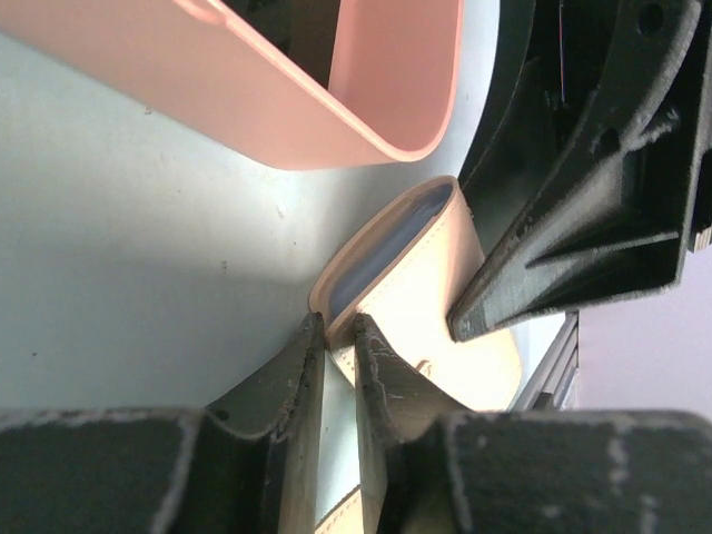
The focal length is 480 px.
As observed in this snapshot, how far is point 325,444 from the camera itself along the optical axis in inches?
6.28

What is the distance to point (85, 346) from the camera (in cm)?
9.1

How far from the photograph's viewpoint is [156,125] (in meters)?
0.103

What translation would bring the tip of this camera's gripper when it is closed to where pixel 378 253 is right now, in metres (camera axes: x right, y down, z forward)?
(0.013, -0.023, 0.011)

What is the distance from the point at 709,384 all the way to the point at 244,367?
2.082 ft

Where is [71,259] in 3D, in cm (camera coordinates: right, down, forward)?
(-5.4, -0.1, 8.8)

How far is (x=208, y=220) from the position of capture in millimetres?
116

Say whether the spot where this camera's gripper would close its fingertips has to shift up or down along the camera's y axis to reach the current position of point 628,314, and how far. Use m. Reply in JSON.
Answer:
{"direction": "down", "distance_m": 0.040}

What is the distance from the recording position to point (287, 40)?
12.0cm

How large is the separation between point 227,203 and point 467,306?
0.090 metres

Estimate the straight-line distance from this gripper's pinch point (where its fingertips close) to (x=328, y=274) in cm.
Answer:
1.8

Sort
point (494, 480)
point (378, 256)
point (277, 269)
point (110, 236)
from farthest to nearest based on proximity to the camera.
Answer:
point (378, 256) > point (277, 269) > point (110, 236) > point (494, 480)

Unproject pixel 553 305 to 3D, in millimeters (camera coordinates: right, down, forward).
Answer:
(72, 14, 175)

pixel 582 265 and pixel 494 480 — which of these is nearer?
pixel 494 480

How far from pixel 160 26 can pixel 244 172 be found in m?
0.063

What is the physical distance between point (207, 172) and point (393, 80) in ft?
0.201

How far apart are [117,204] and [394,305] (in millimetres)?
87

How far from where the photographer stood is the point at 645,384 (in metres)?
0.603

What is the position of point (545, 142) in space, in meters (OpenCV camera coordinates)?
(0.073, -0.048, 0.187)

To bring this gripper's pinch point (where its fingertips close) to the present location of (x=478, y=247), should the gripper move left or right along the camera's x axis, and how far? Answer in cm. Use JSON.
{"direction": "right", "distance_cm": 5.1}

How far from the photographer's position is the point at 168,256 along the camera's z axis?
4.20 inches

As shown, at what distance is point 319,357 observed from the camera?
4.95 inches

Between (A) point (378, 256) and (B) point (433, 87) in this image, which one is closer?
(B) point (433, 87)

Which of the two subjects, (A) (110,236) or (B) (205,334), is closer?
(A) (110,236)

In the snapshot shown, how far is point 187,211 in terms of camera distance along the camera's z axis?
0.363 ft

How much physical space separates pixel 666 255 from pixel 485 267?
2.48 inches

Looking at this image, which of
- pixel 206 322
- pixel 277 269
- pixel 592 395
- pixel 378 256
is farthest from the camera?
pixel 592 395
